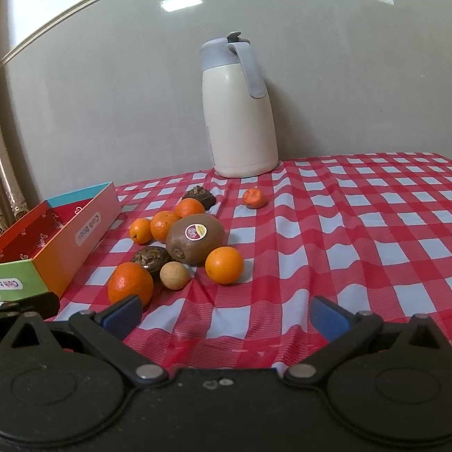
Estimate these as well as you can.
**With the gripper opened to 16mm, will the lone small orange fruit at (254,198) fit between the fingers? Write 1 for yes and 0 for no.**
0

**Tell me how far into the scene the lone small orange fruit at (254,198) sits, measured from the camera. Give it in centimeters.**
32.7

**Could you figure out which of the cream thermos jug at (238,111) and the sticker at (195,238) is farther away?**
cream thermos jug

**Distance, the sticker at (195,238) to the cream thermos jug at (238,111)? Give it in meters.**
0.266

